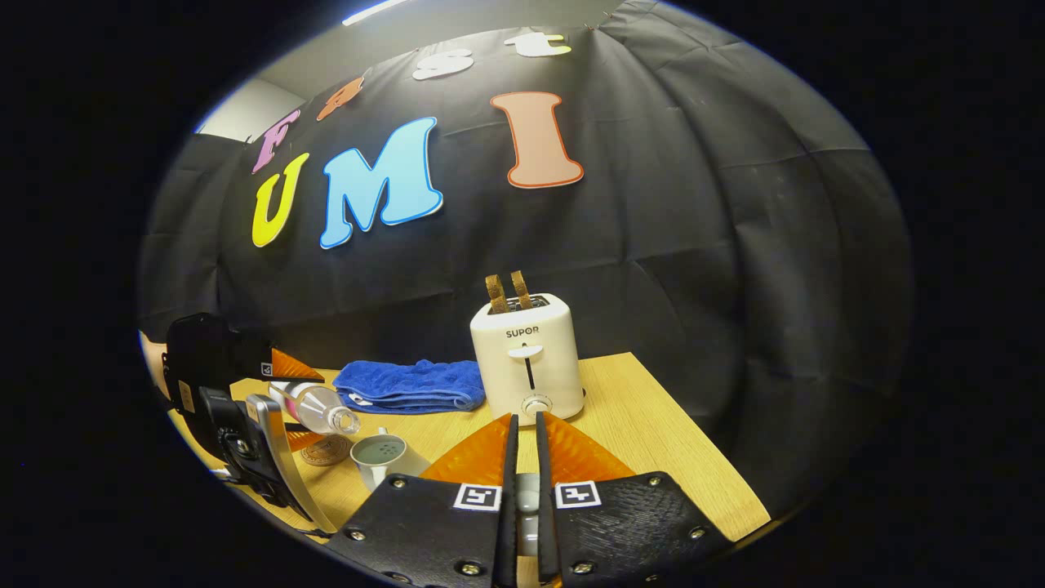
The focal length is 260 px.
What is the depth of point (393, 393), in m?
0.369
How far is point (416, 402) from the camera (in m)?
0.362
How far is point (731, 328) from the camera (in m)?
0.368
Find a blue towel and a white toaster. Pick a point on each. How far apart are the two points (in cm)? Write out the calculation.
Blue towel: at (386, 389), depth ≈ 39.0 cm
White toaster: at (524, 341), depth ≈ 27.4 cm
Difference across the image ≈ 27.4 cm
Depth difference = 39.0 − 27.4 = 11.6 cm
Straight-line distance = √(difference across the image² + depth difference²) = √(27.4² + 11.6²) = 29.8 cm
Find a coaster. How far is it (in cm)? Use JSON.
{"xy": [335, 447], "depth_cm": 23.2}
